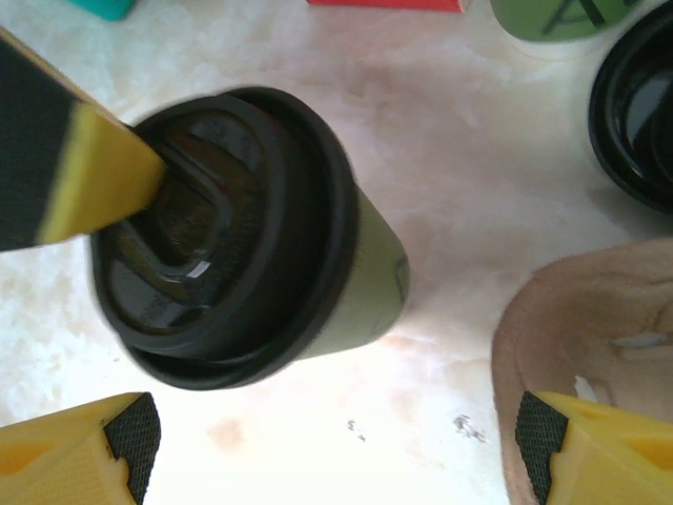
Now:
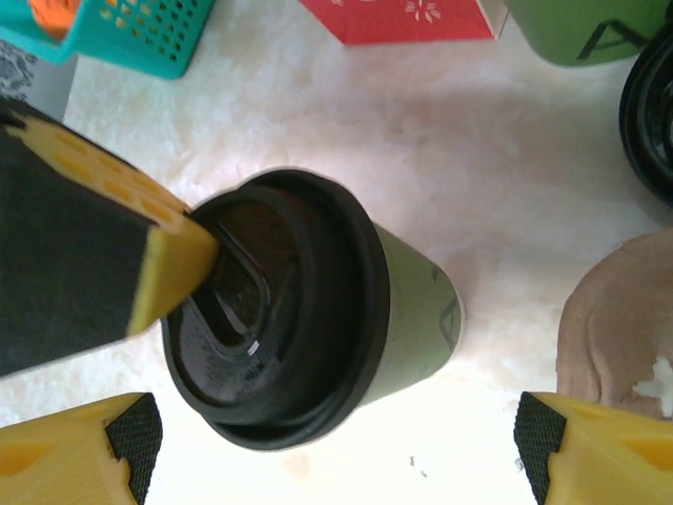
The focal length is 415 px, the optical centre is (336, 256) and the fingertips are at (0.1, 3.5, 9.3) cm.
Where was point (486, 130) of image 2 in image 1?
[447, 100]
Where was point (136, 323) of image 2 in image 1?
[52, 226]
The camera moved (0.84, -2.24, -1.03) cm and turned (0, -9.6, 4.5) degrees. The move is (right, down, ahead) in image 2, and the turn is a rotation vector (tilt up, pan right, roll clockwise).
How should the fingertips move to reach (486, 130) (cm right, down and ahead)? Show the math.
Same point in image 1: (447, 100)
Lens distortion: small
Without the rotation = (447, 100) rotated by (0, 9.6, -4.5) degrees = (512, 79)
Shift in y = 79 - 130 = -51 px
Pixels from centre = 79 - 256 = -177 px
Depth = (focal length * move down - pixels from centre * move ahead) / shift = (415 * (-2.24) - (-177) * (-1.03)) / (-51) = (-929.6 - 182.31) / (-51) = -1111.91 / (-51) = 21.8 cm
Right of the camera = (x - centre x) * depth / focal length = (486 - 336) * 21.8 / 415 = 7.9 cm
Down from the camera = (y - centre y) * depth / focal length = (130 - 256) * 21.8 / 415 = -6.6 cm
From the fingertips = (right, down, depth) - fingertips = (7.9, -6.6, 21.8) - (0.1, 3.5, 9.3) = (7.8, -10.1, 12.5) cm
If I closed now, would that point be between the fingertips? no
